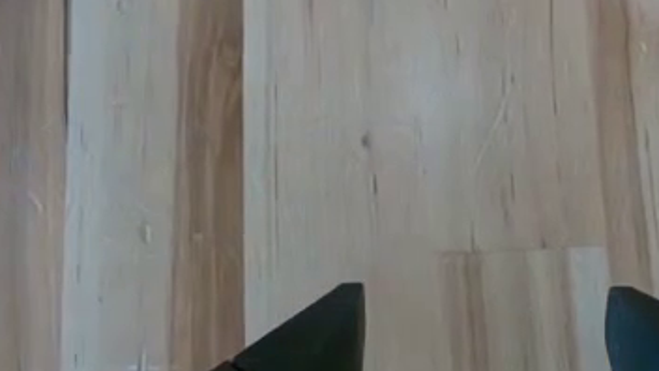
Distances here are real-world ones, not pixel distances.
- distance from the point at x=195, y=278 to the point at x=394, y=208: 5.0 cm
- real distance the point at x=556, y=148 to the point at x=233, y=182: 8.0 cm
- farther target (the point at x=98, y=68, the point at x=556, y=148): The point at x=98, y=68
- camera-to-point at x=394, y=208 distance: 14.6 cm
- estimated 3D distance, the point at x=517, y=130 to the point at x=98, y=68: 10.6 cm
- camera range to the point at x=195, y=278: 15.0 cm
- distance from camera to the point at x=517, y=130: 14.5 cm
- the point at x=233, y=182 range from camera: 15.3 cm
